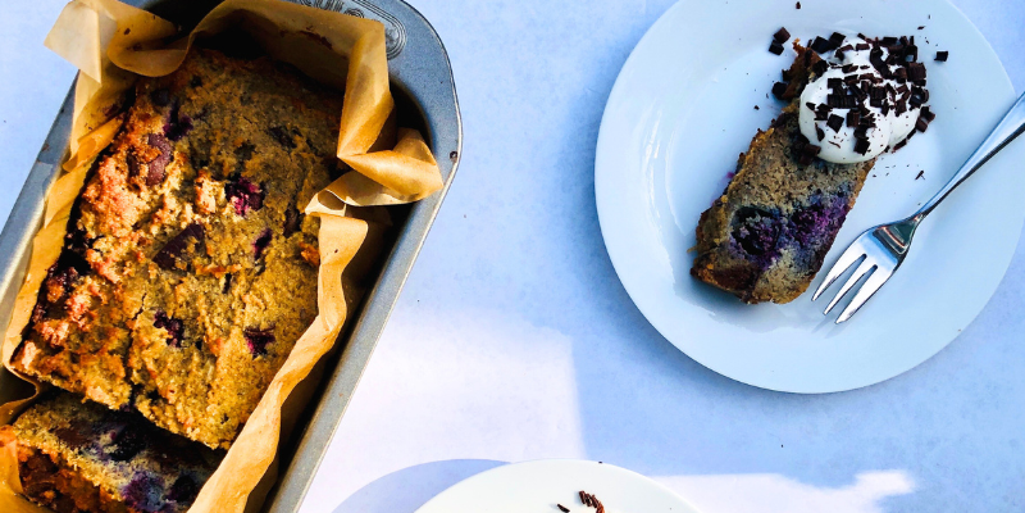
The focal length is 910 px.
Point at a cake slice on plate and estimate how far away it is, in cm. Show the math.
Location: (809, 164)
Opposite edges: (727, 290), (896, 39)
Size in the image = √((896 − 727)² + (290 − 39)²) = 303 px
Actual size ≈ 12.8 cm
Depth = focal length × actual size ÷ size in the image = 910 × 12.8 ÷ 303 = 38.4 cm
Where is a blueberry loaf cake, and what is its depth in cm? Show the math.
Location: (192, 249)
Opposite edges: (123, 407), (269, 60)
Size in the image = √((269 − 123)² + (407 − 60)²) = 376 px
Actual size ≈ 13.8 cm
Depth = focal length × actual size ÷ size in the image = 910 × 13.8 ÷ 376 = 33.4 cm
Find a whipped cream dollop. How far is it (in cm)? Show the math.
Location: (864, 98)
Opposite edges: (818, 155), (912, 37)
Size in the image = √((912 − 818)² + (155 − 37)²) = 151 px
Actual size ≈ 6.2 cm
Depth = focal length × actual size ÷ size in the image = 910 × 6.2 ÷ 151 = 37.4 cm
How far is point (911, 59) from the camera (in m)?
0.39
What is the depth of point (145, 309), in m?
0.33
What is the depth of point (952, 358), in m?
0.41
